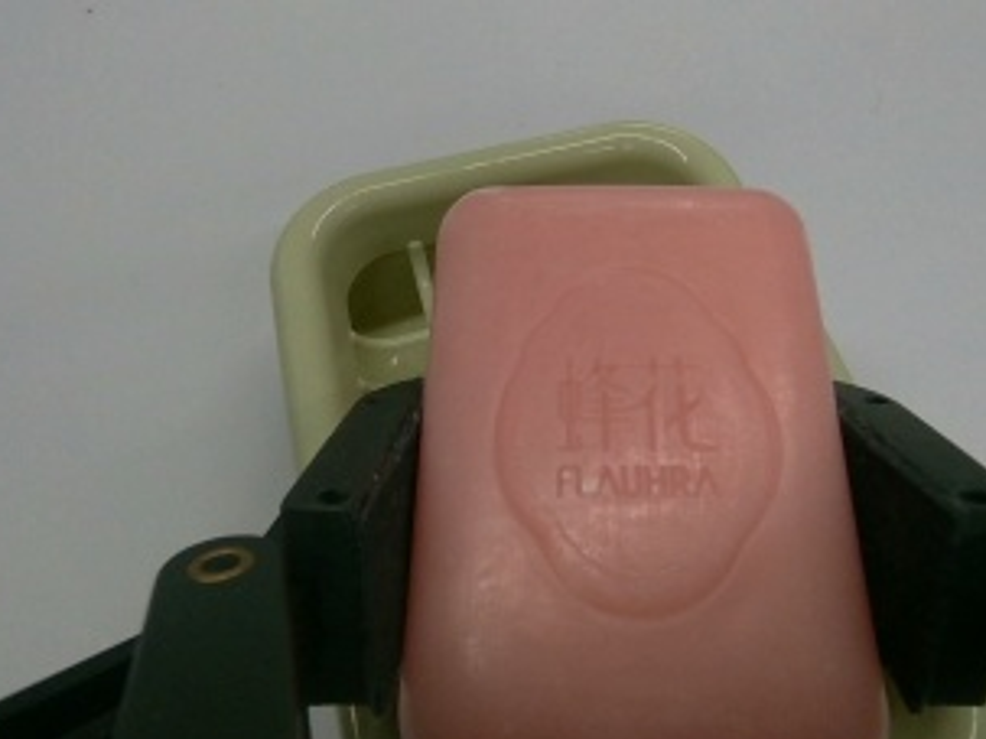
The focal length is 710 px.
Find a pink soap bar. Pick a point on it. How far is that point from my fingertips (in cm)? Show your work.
Where the fingertips would meet: at (603, 438), depth: about 11.4 cm
Pink soap bar: at (642, 636), depth: about 6.9 cm
Forward = object depth - fingertip depth = 6.9 - 11.4 = -4.5 cm
Right of the fingertips: about 0.0 cm
Down from the fingertips: about 1.7 cm
Distance = sqrt(forward^2 + right^2 + down^2) = sqrt((-4.5)^2 + 0.0^2 + 1.7^2) = 4.8 cm
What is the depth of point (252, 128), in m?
0.176
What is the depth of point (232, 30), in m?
0.192
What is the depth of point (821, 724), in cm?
6.8
